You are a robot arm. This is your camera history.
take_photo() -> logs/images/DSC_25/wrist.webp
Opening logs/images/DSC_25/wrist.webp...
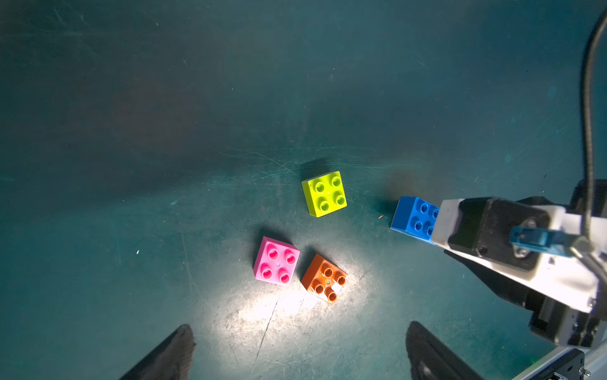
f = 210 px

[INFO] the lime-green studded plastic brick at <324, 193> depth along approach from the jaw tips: 4.1 inches.
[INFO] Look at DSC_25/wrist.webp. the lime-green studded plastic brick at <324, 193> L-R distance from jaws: Right by 0.8 inches.
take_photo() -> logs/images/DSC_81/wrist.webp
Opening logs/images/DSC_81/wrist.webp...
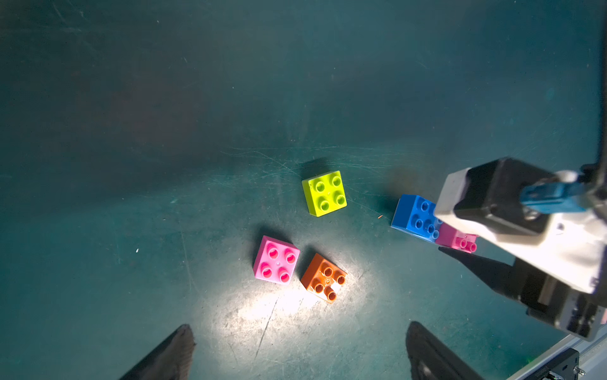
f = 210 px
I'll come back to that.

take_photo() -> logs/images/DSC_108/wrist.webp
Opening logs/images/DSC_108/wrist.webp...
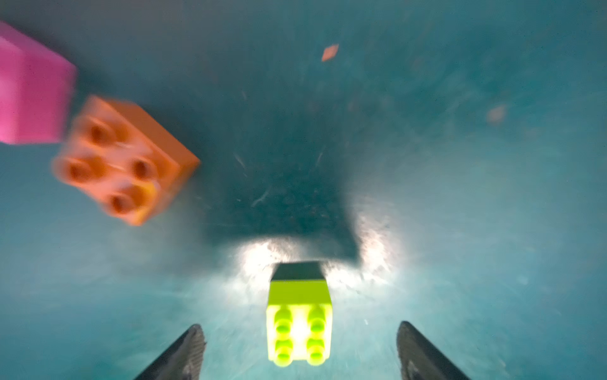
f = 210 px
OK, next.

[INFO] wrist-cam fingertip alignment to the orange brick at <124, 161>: Left by 2.7 inches; up by 2.4 inches.
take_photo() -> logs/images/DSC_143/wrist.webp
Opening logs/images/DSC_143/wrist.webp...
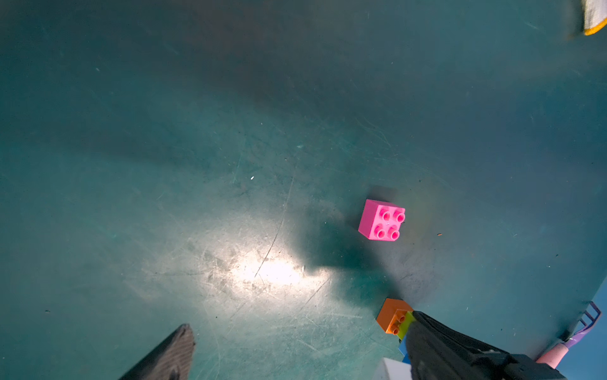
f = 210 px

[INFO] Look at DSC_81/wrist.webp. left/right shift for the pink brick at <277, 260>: Left by 0.8 inches.
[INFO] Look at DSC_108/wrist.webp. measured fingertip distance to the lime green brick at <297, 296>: 0.4 inches.
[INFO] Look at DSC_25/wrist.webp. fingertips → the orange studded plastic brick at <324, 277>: 4.1 inches.
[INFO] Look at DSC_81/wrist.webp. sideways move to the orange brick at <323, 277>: Right by 0.8 inches.
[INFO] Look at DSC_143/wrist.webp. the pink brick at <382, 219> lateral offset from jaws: Right by 2.9 inches.
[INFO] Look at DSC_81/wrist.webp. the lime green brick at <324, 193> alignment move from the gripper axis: Right by 0.8 inches; up by 0.2 inches.
